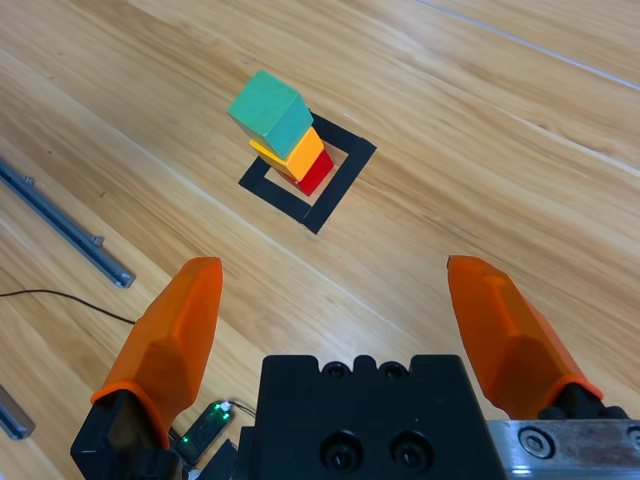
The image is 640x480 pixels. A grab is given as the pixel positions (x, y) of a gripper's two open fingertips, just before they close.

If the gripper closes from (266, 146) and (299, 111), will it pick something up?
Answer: No

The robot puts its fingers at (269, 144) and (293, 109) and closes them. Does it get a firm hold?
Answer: No

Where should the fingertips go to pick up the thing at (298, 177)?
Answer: [[235, 133], [319, 121]]

